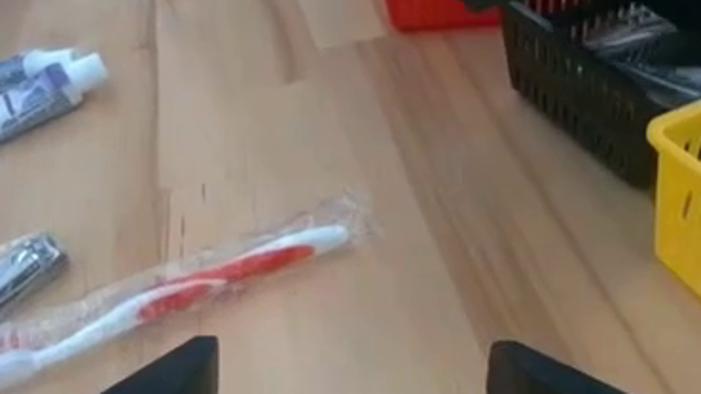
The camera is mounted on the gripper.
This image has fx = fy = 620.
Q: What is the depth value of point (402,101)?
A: Estimated at 31.7 centimetres.
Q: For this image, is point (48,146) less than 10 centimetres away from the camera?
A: no
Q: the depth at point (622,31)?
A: Looks like 32.4 centimetres.
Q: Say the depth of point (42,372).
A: 21.6 centimetres, roughly.
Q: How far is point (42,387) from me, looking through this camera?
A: Somewhere near 21.1 centimetres.
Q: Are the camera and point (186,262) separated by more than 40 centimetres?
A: no
